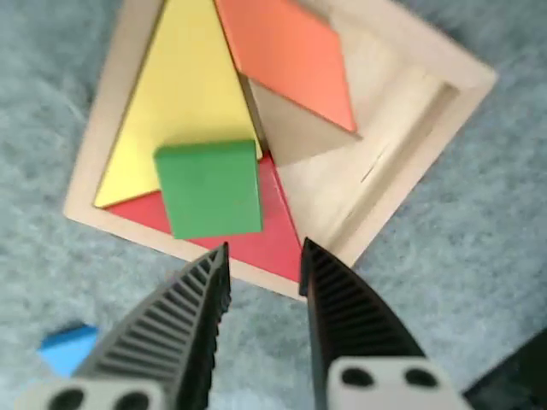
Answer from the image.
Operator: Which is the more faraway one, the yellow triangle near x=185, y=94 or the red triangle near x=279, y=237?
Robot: The red triangle sits farther back.
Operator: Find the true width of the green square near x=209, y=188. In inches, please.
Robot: Around 1.3in, I'd say.
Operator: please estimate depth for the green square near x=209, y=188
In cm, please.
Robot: The green square near x=209, y=188 sits about 13.3cm away.
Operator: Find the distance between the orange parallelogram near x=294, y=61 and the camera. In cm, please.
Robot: Approximately 11.4cm.
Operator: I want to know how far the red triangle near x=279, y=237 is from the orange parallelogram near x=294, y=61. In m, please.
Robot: Roughly 0.071m in a straight line.
